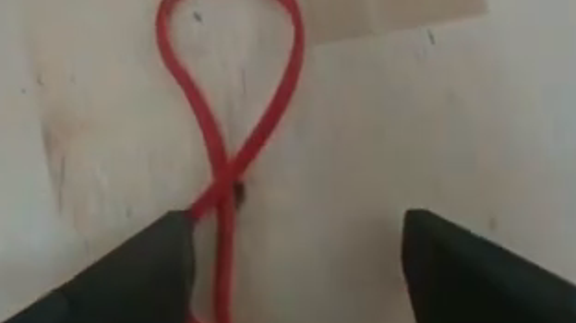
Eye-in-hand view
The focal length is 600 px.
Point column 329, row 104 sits 87 mm from the camera.
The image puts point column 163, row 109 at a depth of 86 mm.
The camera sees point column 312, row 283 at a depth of 89 mm.
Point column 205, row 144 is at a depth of 87 mm.
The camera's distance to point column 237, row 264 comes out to 87 mm.
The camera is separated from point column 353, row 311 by 89 mm.
